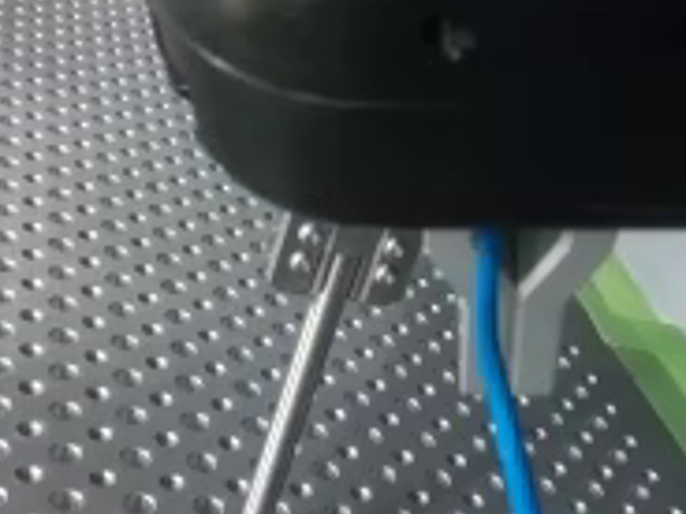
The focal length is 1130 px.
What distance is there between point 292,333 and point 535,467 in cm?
10.4

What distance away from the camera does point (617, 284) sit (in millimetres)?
549

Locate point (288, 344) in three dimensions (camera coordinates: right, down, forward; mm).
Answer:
(-20, 32, 420)

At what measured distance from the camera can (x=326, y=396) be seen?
1.306 ft

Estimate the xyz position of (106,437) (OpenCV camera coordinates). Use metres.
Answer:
(-0.072, 0.055, 0.350)

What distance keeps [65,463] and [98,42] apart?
34.9cm

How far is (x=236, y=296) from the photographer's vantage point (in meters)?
0.44

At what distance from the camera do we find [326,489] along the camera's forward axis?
35.3 cm

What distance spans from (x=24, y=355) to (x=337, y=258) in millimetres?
165

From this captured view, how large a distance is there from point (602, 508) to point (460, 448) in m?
0.05

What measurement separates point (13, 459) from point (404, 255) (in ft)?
0.48

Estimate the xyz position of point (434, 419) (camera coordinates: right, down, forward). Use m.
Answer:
(0.033, 0.059, 0.405)

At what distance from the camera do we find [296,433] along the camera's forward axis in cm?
27.0

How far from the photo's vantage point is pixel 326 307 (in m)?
0.25

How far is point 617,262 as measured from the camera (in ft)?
1.88

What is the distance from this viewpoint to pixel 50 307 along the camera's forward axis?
39.8cm

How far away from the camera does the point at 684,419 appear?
45.4cm
